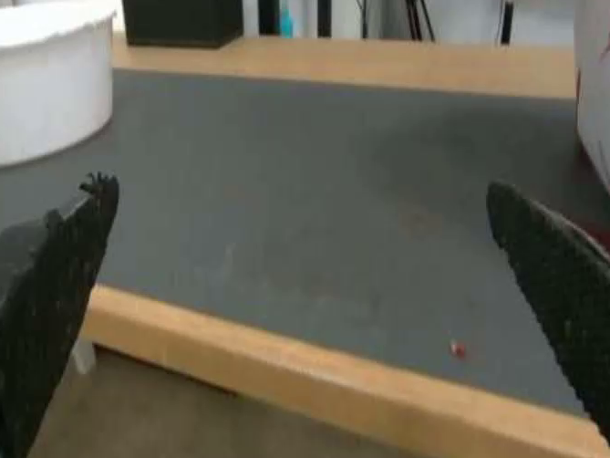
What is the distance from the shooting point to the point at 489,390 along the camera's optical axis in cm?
24.1

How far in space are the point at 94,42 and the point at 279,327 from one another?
0.317 metres

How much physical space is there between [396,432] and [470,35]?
304.8 centimetres

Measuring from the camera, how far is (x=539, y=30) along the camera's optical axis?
2.774 metres

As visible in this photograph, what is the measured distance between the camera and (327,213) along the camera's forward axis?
0.357 meters

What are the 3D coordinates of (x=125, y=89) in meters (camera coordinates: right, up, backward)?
(-0.259, 0.150, -0.614)

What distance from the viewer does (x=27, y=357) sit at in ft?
0.263

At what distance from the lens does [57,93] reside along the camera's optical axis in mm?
408

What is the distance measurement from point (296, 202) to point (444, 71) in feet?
1.218

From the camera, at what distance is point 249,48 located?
803 mm

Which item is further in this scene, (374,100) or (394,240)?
(374,100)

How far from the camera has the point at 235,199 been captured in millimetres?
376

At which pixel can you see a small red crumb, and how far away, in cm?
(458, 348), 25.9 cm

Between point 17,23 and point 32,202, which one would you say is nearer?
point 32,202

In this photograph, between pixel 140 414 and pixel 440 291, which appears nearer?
pixel 440 291

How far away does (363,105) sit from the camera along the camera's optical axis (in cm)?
53.9

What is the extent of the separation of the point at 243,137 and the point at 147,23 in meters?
0.468

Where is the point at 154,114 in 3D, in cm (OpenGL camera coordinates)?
(-18.8, 10.7, -53.7)
